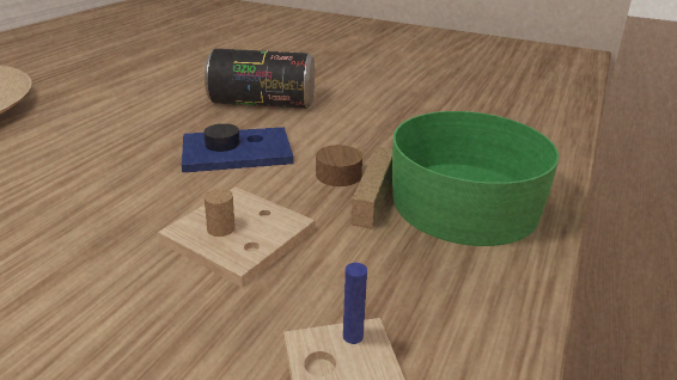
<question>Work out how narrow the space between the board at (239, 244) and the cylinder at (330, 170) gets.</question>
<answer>6.5 centimetres</answer>
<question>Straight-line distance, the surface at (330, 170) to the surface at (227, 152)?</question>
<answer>11.1 centimetres</answer>
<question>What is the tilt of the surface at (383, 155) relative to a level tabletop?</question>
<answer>0°</answer>
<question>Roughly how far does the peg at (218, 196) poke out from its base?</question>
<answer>3.0 centimetres</answer>
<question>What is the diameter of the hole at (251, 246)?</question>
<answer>1.2 centimetres</answer>
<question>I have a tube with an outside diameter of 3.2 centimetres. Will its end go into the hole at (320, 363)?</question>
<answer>No</answer>
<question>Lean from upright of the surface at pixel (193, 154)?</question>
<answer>90°</answer>
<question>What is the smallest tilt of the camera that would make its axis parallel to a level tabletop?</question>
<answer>31°</answer>
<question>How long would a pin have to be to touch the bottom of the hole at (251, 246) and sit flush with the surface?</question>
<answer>0.5 centimetres</answer>
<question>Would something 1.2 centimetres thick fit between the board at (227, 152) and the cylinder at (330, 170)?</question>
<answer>Yes</answer>
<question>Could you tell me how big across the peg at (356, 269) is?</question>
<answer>1.3 centimetres</answer>
